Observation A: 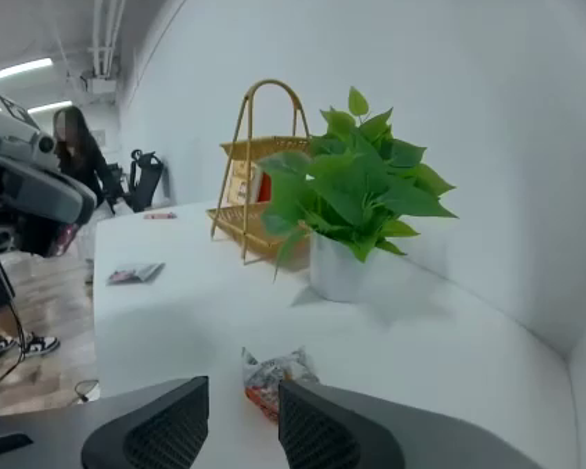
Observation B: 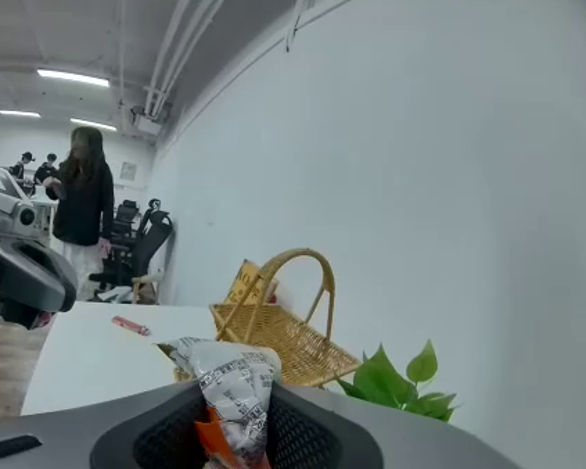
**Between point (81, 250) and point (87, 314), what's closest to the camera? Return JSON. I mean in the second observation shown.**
{"value": "point (87, 314)"}

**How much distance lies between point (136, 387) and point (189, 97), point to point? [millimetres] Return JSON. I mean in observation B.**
{"value_mm": 3607}

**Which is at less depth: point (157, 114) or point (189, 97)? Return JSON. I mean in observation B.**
{"value": "point (189, 97)"}

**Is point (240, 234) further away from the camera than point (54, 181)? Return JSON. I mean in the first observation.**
{"value": true}

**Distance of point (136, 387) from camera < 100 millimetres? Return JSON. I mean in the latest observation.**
{"value": false}

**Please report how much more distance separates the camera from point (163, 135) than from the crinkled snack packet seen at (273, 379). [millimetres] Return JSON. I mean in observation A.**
{"value_mm": 1548}

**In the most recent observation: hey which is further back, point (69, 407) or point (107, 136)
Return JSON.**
{"value": "point (107, 136)"}

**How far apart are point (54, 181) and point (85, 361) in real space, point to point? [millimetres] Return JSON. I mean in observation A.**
{"value_mm": 1265}

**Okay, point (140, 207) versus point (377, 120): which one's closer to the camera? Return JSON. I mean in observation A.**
{"value": "point (377, 120)"}

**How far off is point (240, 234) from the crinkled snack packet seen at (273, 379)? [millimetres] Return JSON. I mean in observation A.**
{"value_mm": 292}

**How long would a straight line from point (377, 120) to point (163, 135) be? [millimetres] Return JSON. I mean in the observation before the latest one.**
{"value_mm": 2079}

